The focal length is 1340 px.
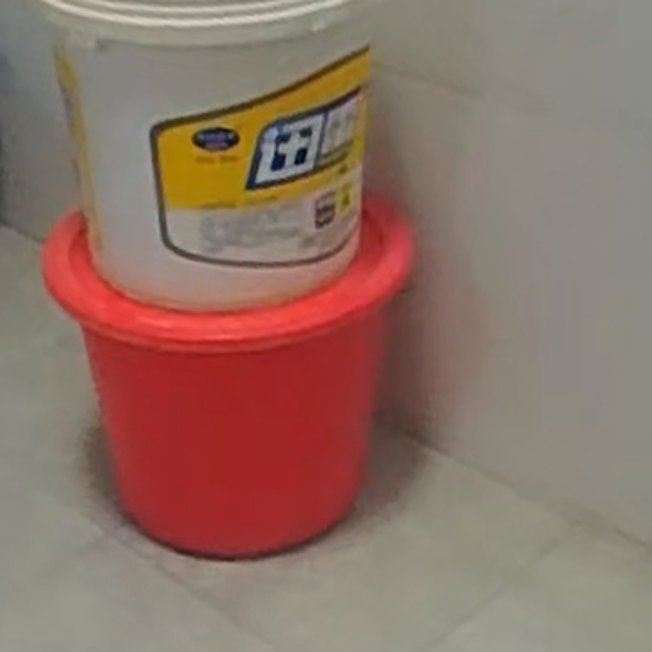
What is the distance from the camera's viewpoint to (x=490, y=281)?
1.271m

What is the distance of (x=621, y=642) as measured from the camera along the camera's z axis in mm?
1120

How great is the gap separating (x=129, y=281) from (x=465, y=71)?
1.089 feet

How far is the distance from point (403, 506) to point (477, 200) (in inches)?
11.75

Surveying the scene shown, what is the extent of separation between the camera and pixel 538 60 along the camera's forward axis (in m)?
1.074

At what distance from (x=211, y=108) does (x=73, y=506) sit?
1.632 ft

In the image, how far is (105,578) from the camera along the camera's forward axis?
1193 mm

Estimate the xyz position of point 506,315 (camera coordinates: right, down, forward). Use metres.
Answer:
(0.174, -0.010, 1.291)

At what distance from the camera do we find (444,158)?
123.1cm

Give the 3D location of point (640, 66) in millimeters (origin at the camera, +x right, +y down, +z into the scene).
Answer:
(242, -200, 1034)

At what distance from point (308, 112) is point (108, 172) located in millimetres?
172

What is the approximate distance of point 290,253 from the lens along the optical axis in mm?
1067

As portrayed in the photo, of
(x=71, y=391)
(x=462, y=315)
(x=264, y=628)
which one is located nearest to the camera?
(x=264, y=628)

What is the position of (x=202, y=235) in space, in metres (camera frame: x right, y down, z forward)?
(-0.097, -0.070, 1.045)

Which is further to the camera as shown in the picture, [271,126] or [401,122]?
[401,122]

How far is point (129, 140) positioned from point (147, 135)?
0.93 inches

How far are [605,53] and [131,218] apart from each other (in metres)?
0.394

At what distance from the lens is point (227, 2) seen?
951 mm

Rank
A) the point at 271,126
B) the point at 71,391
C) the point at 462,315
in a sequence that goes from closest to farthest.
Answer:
the point at 271,126 < the point at 462,315 < the point at 71,391

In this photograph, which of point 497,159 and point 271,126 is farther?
point 497,159

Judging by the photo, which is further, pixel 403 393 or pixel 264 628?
pixel 403 393

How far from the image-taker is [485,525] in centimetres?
124.7

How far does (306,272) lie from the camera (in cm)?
109.6
